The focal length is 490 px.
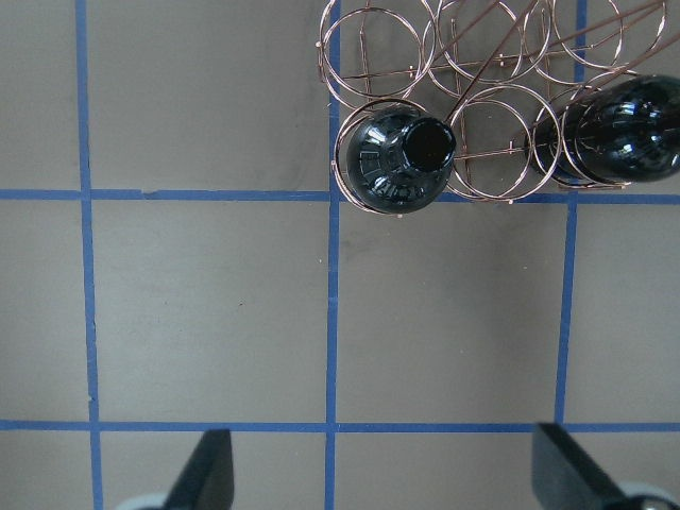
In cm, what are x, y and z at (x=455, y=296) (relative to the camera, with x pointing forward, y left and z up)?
(49.8, -11.0, -4.6)

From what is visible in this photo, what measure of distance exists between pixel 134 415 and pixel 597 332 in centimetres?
48.6

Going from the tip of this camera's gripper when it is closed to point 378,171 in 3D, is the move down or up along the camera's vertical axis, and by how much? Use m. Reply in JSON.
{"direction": "up", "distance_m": 0.111}

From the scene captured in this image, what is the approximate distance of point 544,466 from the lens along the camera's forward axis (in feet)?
0.448

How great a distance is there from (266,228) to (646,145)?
0.327 meters

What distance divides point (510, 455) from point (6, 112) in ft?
2.016

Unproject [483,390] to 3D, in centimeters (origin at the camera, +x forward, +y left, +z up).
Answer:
(50.9, -14.3, -14.4)

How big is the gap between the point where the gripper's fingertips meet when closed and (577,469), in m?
0.062

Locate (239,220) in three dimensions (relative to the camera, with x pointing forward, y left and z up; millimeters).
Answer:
(487, 106, 31)

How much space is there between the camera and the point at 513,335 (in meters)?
0.503

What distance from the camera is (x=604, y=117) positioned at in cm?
33.8

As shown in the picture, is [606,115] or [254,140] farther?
[254,140]

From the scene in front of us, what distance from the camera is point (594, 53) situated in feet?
1.558

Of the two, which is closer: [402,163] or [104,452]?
[402,163]

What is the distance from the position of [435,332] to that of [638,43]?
34.6 cm

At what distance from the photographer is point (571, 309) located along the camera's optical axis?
50.1 cm

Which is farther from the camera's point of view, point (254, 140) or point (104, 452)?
point (104, 452)

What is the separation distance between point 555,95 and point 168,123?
0.377 meters

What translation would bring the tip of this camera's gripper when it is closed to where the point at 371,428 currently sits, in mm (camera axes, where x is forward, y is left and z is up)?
(352, -15, -124)

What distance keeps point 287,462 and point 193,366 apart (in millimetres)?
141

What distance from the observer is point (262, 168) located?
0.482 meters

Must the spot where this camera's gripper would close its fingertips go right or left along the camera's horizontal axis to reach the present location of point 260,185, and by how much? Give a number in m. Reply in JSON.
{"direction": "left", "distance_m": 0.095}

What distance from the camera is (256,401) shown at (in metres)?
0.508

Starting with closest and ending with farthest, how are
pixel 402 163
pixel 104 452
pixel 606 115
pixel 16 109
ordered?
pixel 402 163
pixel 606 115
pixel 16 109
pixel 104 452

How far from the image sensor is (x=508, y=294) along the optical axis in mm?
498

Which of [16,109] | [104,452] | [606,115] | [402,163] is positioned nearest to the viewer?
[402,163]

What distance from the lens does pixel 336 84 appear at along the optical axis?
0.475 metres
